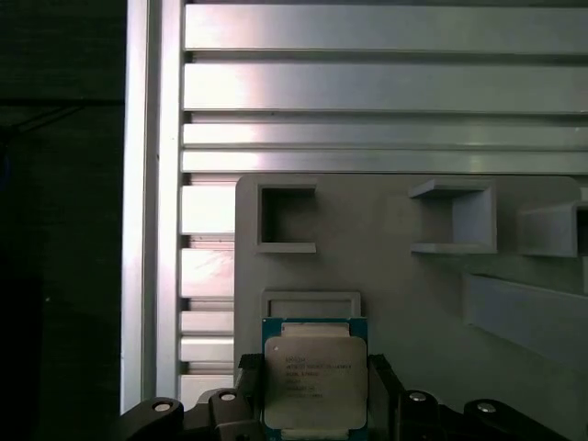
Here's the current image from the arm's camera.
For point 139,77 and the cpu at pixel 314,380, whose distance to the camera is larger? point 139,77
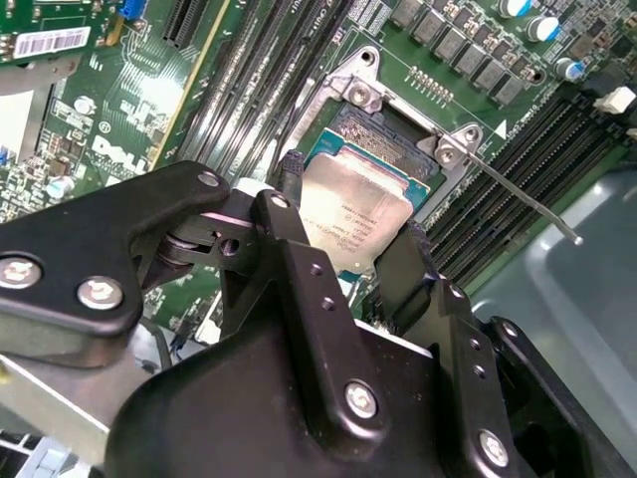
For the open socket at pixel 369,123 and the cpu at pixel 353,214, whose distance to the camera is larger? the open socket
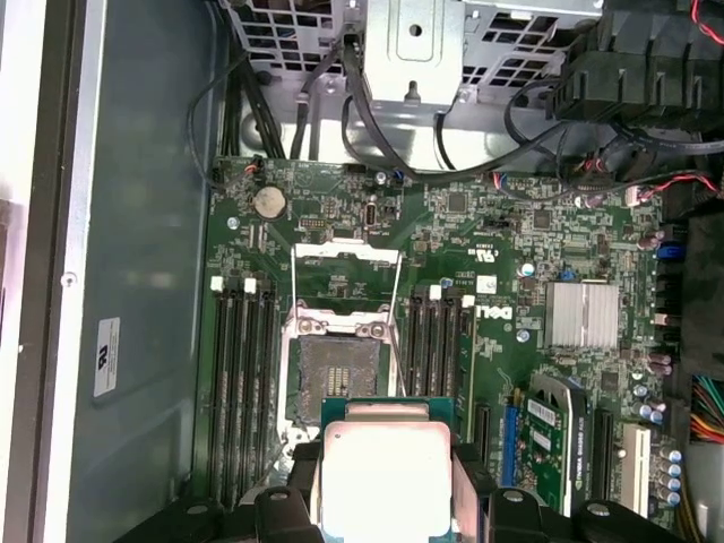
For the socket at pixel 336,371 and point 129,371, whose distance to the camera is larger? the socket at pixel 336,371
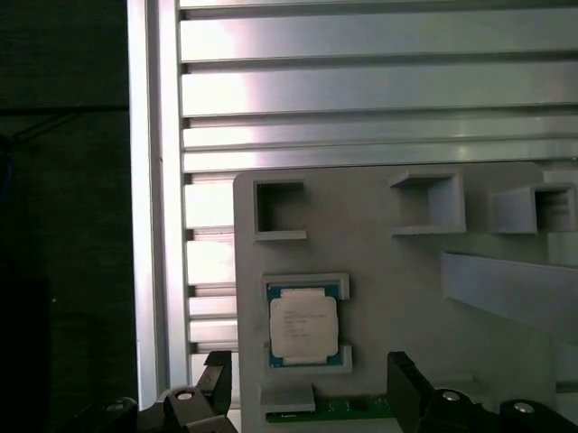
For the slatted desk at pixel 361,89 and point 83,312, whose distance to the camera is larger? point 83,312
